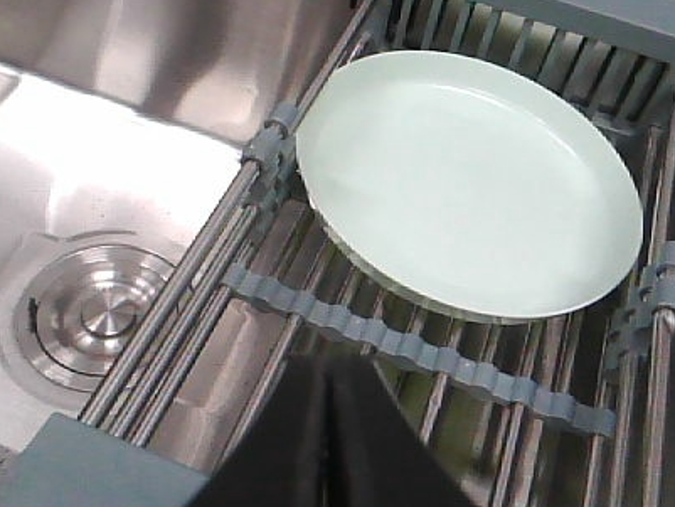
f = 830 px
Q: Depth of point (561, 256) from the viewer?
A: The distance between the lens and point (561, 256) is 40.3 centimeters.
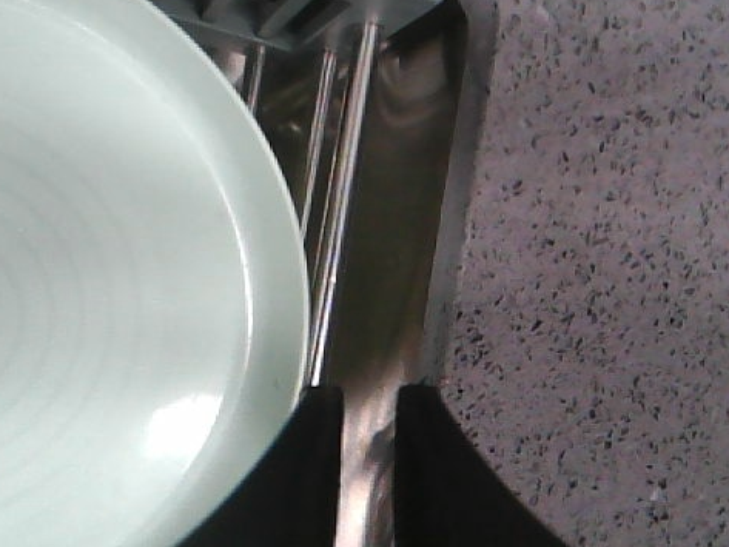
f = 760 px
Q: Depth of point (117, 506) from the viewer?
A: The distance between the lens and point (117, 506) is 18.6 centimeters.
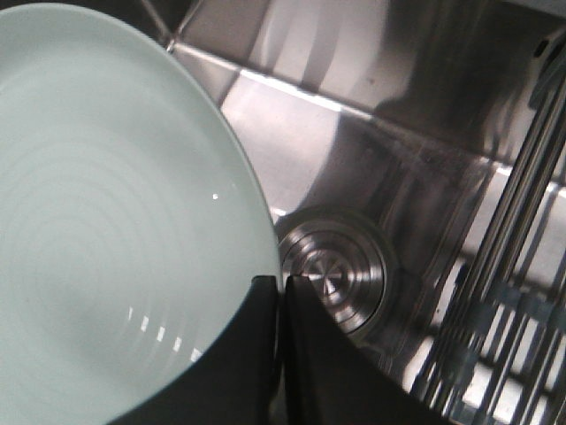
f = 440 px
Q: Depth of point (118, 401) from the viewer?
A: The distance between the lens and point (118, 401) is 15.0 centimeters.
